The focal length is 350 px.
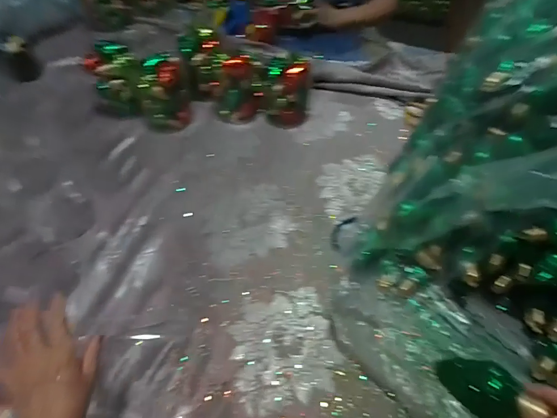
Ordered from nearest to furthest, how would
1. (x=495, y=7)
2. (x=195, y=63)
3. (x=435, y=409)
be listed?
1. (x=435, y=409)
2. (x=495, y=7)
3. (x=195, y=63)

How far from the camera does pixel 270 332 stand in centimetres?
59.2

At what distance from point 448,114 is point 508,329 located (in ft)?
1.246

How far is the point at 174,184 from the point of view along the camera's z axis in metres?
0.774

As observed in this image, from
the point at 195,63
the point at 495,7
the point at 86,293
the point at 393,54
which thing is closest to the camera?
the point at 86,293

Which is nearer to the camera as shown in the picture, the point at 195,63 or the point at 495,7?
the point at 495,7

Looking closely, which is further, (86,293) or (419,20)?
(419,20)

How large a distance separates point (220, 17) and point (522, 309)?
38.87 inches

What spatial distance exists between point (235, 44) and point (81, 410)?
2.804 feet

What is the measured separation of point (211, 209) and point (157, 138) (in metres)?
0.232

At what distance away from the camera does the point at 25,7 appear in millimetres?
1009

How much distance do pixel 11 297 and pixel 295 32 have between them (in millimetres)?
1126

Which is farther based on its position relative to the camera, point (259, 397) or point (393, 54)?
point (393, 54)

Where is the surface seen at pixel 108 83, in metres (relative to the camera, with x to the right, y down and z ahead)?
(-0.393, -0.290, 0.808)

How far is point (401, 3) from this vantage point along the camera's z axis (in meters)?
2.261

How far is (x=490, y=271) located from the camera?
0.582 m

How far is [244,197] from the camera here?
0.778 metres

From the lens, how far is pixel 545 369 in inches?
20.96

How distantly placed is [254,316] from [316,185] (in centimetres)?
32.0

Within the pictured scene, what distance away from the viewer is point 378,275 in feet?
1.995

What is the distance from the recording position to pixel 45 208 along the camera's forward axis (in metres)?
0.664

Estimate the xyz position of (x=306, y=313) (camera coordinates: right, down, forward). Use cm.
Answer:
(4.8, 18.2, 61.2)

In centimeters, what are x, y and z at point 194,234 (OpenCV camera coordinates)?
(-17.4, 5.3, 72.4)
